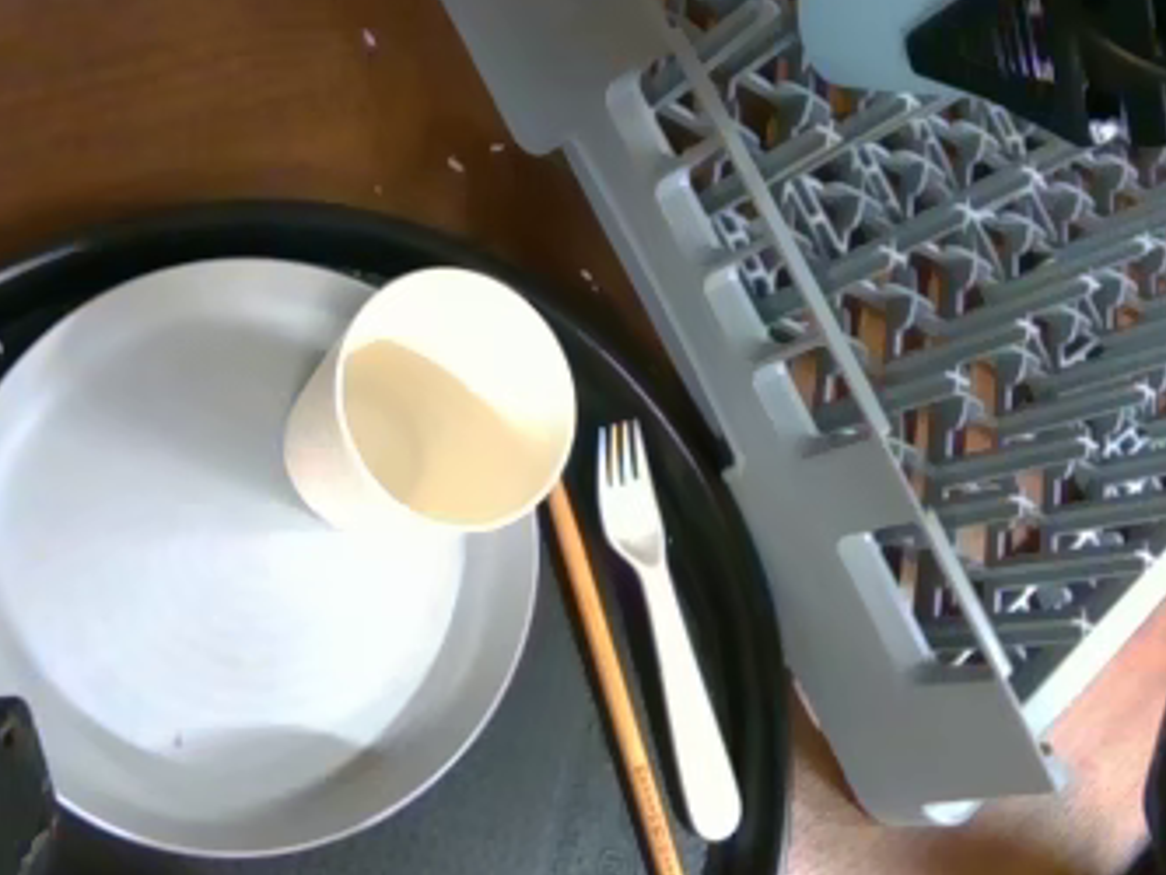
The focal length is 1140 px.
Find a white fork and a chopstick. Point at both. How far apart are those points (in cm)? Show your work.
White fork: pixel (625, 477), depth ≈ 44.4 cm
Chopstick: pixel (642, 775), depth ≈ 41.8 cm
Offset in the image plane ≈ 10.7 cm
Depth offset = 44.4 - 41.8 = 2.6 cm
Total distance = sqrt(offset in the image plane^2 + depth offset^2) = sqrt(10.7^2 + 2.6^2) = 11.0 cm
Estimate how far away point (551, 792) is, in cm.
40.3
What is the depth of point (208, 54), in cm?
41.7
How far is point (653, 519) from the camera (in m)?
0.44
